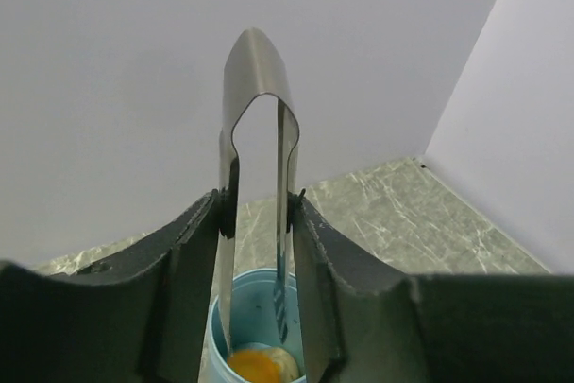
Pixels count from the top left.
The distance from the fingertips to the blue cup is 0.281 meters.
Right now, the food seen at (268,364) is 0.275 meters from the gripper tips.
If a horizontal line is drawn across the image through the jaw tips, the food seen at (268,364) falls below it.
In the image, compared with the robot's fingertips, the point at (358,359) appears lower.
